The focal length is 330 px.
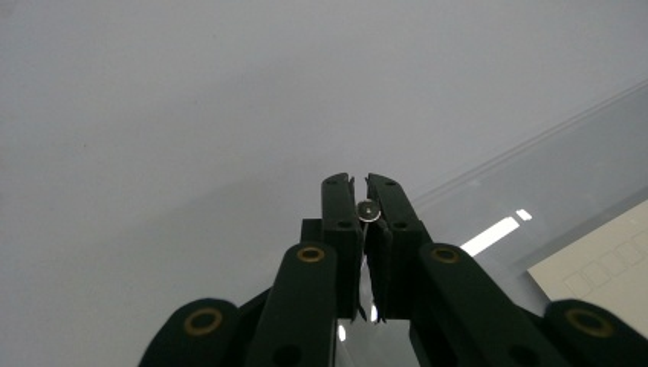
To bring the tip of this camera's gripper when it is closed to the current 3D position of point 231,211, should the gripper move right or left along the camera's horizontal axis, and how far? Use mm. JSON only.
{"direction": "left", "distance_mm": 51}

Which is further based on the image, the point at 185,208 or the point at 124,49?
the point at 124,49

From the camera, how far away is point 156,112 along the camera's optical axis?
0.168m

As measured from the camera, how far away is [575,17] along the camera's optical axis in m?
0.217

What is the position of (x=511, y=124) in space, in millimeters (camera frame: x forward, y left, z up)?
(176, -100, 32)

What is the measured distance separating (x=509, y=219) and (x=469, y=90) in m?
0.076

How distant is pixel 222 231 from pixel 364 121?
89 mm

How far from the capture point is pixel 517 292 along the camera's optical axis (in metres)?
0.138

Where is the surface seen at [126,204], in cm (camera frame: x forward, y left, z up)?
(14.7, 8.8, -0.9)

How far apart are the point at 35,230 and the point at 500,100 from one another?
0.768 ft

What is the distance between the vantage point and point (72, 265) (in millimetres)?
134

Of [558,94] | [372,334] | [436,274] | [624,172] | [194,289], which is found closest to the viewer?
[436,274]

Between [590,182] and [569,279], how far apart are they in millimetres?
53

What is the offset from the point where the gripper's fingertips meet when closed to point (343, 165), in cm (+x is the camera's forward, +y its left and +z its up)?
(4.7, 0.1, 1.6)

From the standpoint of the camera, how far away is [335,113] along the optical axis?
0.173 metres

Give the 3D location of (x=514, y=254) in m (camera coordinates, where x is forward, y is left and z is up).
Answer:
(0.145, -0.084, -0.031)

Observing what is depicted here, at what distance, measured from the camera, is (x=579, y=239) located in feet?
0.490

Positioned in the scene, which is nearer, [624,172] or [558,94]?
[624,172]

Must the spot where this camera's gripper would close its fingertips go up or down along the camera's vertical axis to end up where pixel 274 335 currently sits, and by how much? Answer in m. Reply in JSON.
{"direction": "down", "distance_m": 0.016}

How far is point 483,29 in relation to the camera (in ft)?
0.680

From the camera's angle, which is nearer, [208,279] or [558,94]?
[208,279]

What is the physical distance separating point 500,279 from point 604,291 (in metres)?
0.044

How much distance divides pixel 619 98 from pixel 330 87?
16.5 centimetres

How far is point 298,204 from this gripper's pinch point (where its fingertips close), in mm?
43

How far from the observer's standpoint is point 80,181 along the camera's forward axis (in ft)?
0.493

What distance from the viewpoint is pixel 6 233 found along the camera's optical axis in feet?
0.455

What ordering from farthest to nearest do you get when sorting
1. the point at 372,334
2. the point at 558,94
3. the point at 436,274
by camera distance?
1. the point at 558,94
2. the point at 372,334
3. the point at 436,274
